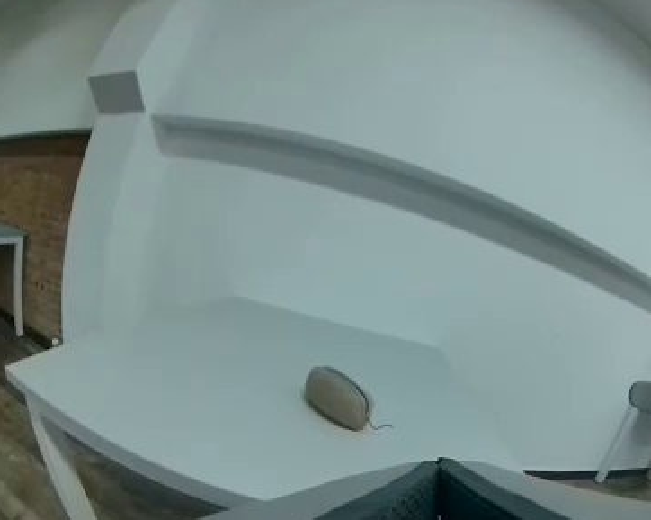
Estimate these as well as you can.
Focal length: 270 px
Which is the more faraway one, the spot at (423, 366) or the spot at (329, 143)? Probably the spot at (329, 143).
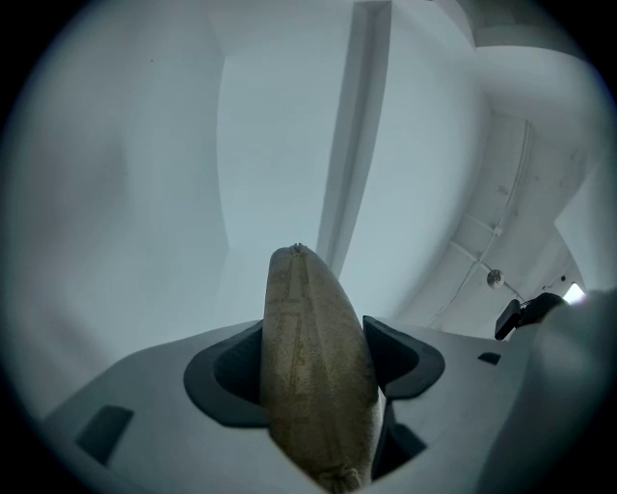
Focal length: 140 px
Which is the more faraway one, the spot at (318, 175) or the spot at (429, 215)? Probably the spot at (429, 215).
